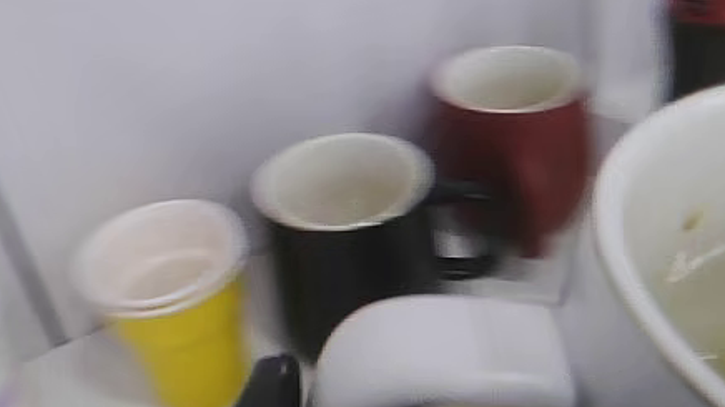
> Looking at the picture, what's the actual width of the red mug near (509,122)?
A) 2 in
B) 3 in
B
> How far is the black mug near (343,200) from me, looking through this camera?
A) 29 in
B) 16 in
B
